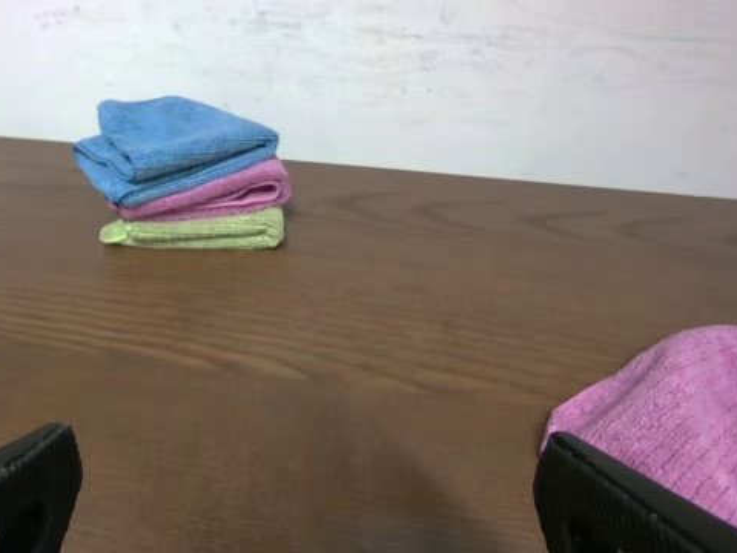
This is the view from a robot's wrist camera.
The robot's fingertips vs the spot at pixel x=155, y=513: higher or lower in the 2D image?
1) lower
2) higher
2
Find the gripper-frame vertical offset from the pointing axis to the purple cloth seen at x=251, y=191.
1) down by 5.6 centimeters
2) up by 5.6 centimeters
1
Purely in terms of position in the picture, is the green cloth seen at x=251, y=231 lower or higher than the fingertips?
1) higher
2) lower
1
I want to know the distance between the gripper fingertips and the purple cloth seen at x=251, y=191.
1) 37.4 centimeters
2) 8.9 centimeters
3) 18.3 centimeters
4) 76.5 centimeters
1
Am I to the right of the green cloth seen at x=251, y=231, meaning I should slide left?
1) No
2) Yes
2
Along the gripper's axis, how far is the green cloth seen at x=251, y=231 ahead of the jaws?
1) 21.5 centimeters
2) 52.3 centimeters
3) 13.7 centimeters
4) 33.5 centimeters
4
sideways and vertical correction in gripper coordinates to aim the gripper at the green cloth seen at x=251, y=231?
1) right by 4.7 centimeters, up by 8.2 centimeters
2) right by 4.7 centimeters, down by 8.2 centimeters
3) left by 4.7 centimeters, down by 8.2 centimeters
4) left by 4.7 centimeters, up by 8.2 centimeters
3
